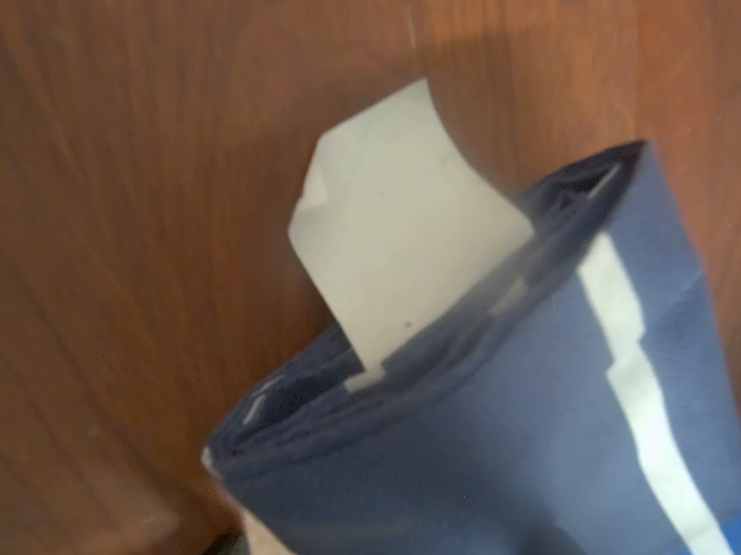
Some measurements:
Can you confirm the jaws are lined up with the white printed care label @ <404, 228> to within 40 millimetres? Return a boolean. False
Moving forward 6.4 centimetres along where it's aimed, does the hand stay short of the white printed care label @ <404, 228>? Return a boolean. False
